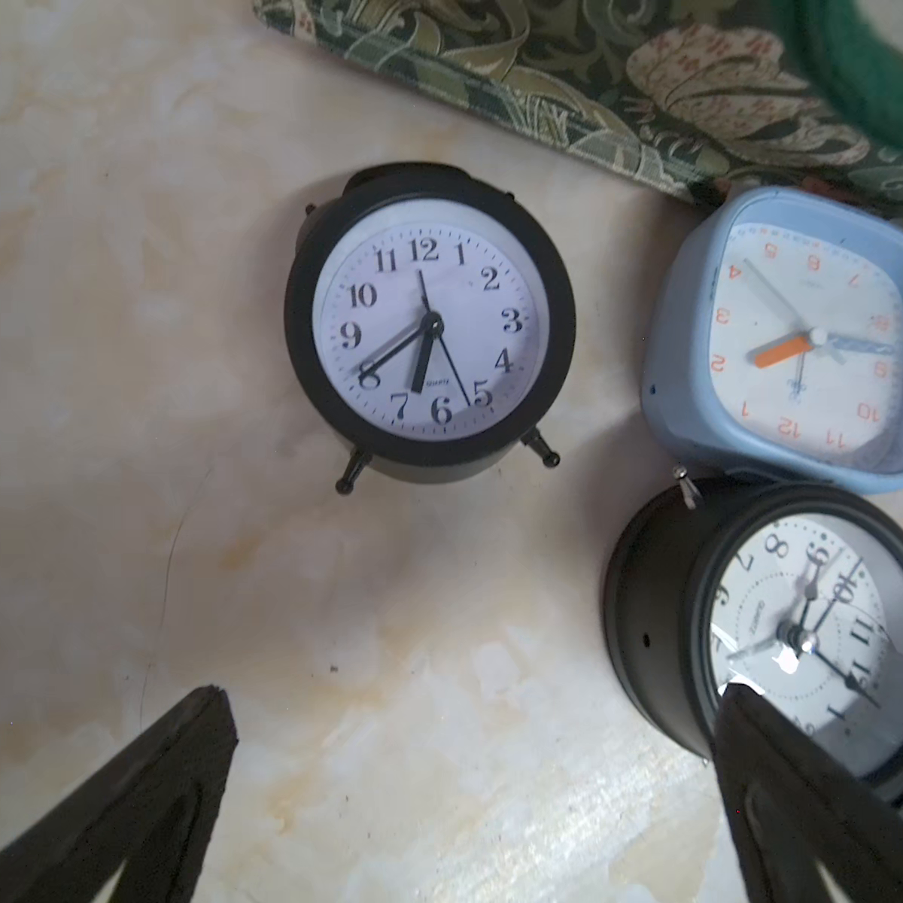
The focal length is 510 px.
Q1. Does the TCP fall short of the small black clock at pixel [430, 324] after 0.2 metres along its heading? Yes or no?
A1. No

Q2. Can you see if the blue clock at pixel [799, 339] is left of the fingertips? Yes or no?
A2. No

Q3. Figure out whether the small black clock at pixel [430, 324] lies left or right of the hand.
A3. Left!

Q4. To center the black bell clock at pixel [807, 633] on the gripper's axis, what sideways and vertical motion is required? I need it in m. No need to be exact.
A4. Shift 0.10 metres to the right and 0.03 metres down.

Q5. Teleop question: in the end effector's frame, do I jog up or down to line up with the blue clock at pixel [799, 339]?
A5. In the gripper frame, pointing straight at the blue clock at pixel [799, 339] requires the gripper to move up.

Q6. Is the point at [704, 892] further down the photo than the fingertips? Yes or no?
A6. Yes.

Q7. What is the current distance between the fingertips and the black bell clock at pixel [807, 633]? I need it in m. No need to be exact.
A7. I'd put it at 0.11 metres.

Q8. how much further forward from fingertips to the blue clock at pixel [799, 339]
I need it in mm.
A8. 104 millimetres in the pointing direction.

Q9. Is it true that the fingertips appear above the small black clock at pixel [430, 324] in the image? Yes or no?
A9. No.

